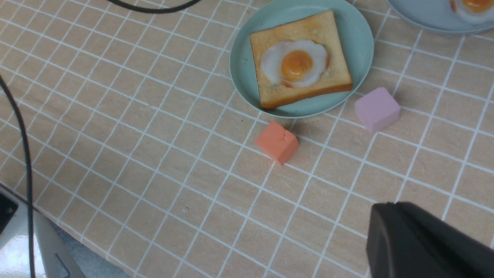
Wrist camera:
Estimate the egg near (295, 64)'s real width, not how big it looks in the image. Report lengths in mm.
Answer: I'd put it at 86 mm.
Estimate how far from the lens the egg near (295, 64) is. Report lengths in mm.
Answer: It's 438 mm away.
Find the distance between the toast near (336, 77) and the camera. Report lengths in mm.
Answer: Roughly 429 mm.
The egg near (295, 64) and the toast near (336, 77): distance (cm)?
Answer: Close to 5.3 cm.
